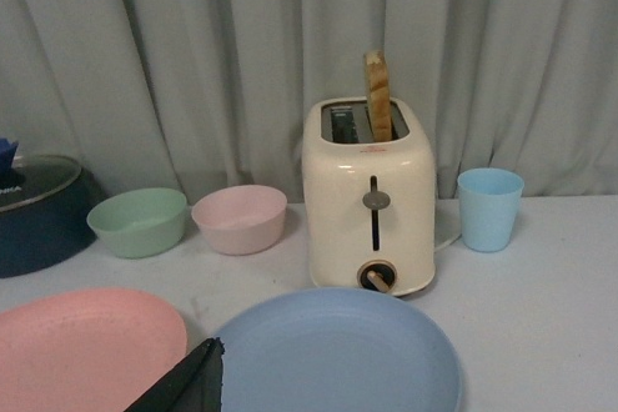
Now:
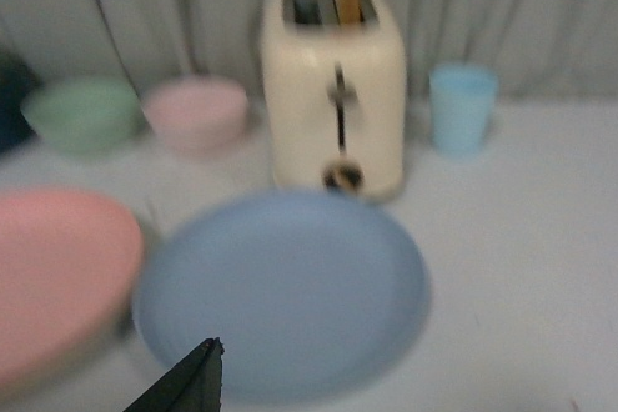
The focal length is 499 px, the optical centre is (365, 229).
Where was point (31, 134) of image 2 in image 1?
[94, 239]
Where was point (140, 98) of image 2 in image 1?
[190, 204]
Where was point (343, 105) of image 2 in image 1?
[378, 210]
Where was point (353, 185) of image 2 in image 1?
[387, 283]
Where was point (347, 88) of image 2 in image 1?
[381, 194]
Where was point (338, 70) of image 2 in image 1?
[373, 178]
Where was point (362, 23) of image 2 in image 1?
[394, 134]
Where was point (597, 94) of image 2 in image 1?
out of view
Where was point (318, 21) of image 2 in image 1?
[354, 134]
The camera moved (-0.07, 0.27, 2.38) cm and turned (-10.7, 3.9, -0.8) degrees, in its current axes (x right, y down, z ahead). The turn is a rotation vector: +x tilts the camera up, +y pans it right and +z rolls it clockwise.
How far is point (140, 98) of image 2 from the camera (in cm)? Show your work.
Match in image 1: (190, 204)
Lens distortion: small
With the camera's turn undone = (190, 204) rotated by (10.7, -3.9, 0.8) degrees = (146, 104)
Shift in x = 146 - 140 = 6 px, too small to triangulate
Depth ≈ 65.5 cm
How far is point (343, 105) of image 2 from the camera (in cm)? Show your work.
Match in image 1: (378, 210)
Lens distortion: small
With the camera's turn undone = (378, 210) rotated by (10.7, -3.9, 0.8) degrees = (345, 115)
Shift in y = 115 - 105 = 10 px
Pixels from centre = 115 - 229 = -114 px
Depth = (focal length × move down - pixels from centre × move ahead) / shift = (499 × 0.27 - (-114) × 2.38) / 10 = (134.73 - (-271.32)) / 10 = 406.05 / 10 = 40.6 cm
